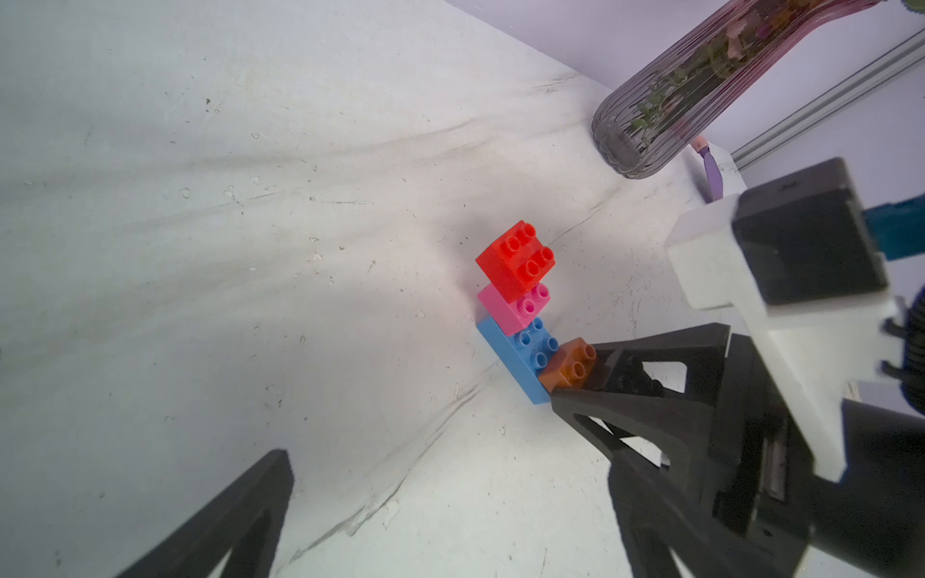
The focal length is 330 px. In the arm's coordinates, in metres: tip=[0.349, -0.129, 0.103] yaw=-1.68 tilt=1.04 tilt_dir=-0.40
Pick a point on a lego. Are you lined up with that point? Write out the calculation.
Lego: pixel (521, 321)
Where the gripper would land if it went straight down: (380, 471)
Gap right in the picture ≈ 0.064 m
Gap up in the picture ≈ 0.071 m
Picture right, in the arm's axes = (cos(yaw), sin(yaw)) = (cos(-1.68), sin(-1.68)) = (-0.109, -0.994)
Picture up, in the arm's axes = (-sin(yaw), cos(yaw)) = (0.994, -0.109)
Move = gap right × picture right + gap up × picture up = 0.064 × (-0.109, -0.994) + 0.071 × (0.994, -0.109) = (0.064, -0.071) m
Target = tip + move = (0.349, -0.129) + (0.064, -0.071) = (0.413, -0.200) m
Length of the move = √(0.064² + (-0.071)²) = 0.096 m
Lined up (within 0.02 m)? 0.096 ≥ 0.02, so no
